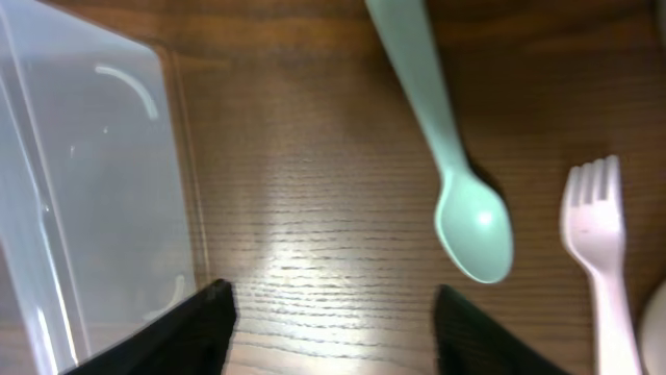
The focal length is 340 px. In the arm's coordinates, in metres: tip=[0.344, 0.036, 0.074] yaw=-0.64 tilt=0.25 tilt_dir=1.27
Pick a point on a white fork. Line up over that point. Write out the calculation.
White fork: at (602, 240)
Where the gripper would land: (344, 220)
Gap right in the picture: about 0.127 m
Gap up in the picture: about -0.004 m
Picture right, in the arm's axes = (cos(yaw), sin(yaw)) = (cos(-0.64), sin(-0.64)) = (0.802, -0.597)
Picture up, in the arm's axes = (-sin(yaw), cos(yaw)) = (0.597, 0.802)
Move = gap right * picture right + gap up * picture up = 0.127 * (0.802, -0.597) + (-0.004) * (0.597, 0.802) = (0.099, -0.079) m
Goal = tip + move = (0.344, 0.036) + (0.099, -0.079) = (0.443, -0.043) m
Length of the move = sqrt(0.099^2 + (-0.079)^2) = 0.127 m
Lined up to begin with (within 0.02 m)? 0.127 >= 0.02, so no
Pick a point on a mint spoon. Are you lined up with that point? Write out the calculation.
Mint spoon: at (474, 225)
Where the gripper would land: (344, 220)
Gap right in the picture: about 0.064 m
Gap up in the picture: about 0.003 m
Picture right, in the arm's axes = (cos(yaw), sin(yaw)) = (cos(-0.64), sin(-0.64)) = (0.802, -0.597)
Picture up, in the arm's axes = (-sin(yaw), cos(yaw)) = (0.597, 0.802)
Move = gap right * picture right + gap up * picture up = 0.064 * (0.802, -0.597) + 0.003 * (0.597, 0.802) = (0.053, -0.036) m
Goal = tip + move = (0.344, 0.036) + (0.053, -0.036) = (0.397, 0.000) m
Length of the move = sqrt(0.053^2 + (-0.036)^2) = 0.064 m
Lined up (within 0.02 m)? 0.064 >= 0.02, so no
